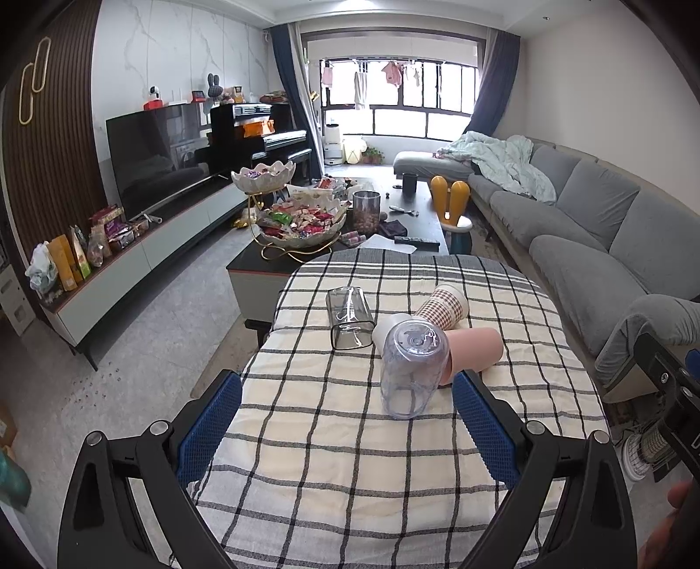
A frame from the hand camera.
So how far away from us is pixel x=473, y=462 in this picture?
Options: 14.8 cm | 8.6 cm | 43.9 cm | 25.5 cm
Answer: 25.5 cm
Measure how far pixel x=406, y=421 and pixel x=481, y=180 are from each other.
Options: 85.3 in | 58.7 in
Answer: 85.3 in
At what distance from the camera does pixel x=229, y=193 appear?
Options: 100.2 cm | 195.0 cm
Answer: 195.0 cm
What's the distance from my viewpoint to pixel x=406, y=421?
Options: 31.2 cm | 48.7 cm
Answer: 31.2 cm
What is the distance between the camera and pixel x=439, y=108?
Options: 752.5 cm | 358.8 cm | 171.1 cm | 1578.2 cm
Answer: 358.8 cm
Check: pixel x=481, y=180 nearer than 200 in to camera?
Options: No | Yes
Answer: Yes
